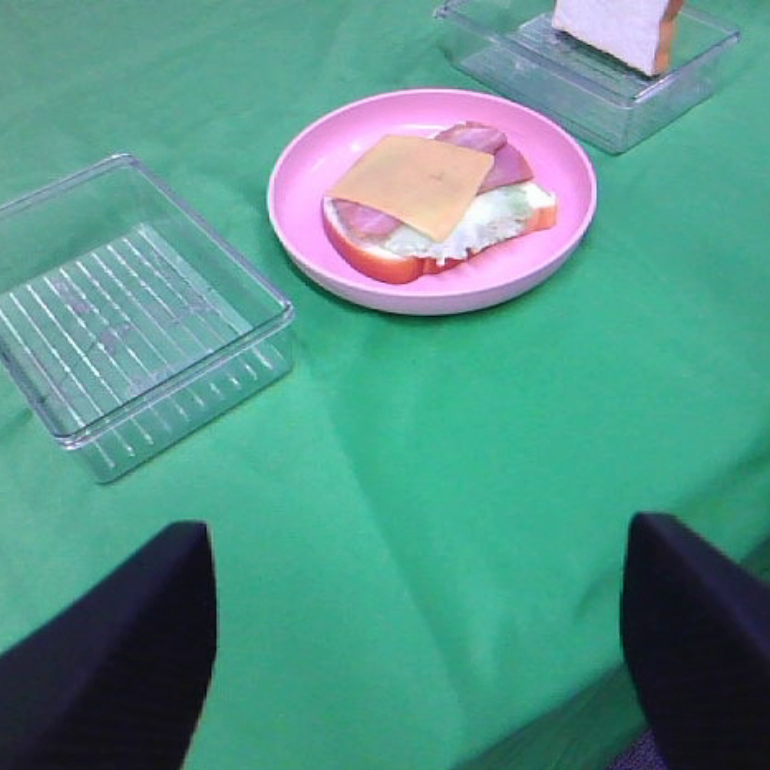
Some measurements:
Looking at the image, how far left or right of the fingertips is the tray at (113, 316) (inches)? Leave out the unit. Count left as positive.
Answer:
7
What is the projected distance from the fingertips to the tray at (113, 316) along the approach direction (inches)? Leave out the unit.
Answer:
15
